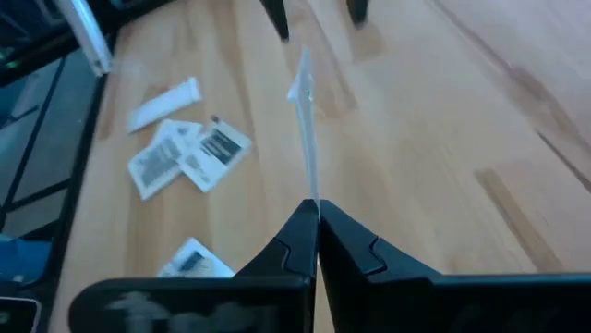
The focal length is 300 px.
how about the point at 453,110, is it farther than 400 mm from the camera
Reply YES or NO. NO
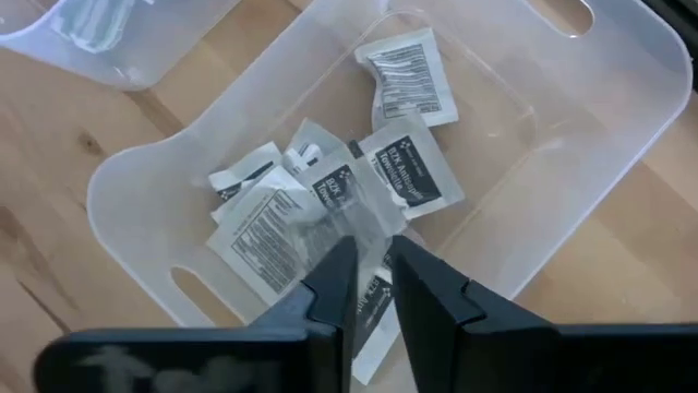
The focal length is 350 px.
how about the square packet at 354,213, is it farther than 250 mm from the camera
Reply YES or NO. NO
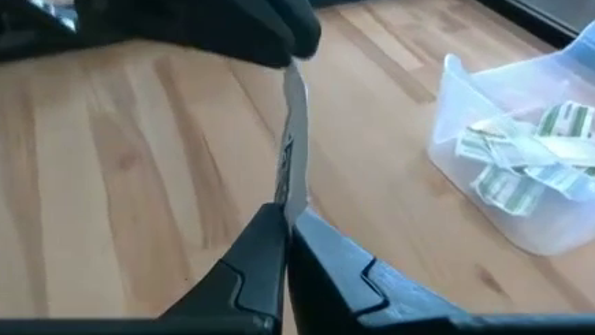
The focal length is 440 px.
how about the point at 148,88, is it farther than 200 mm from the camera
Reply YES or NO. YES
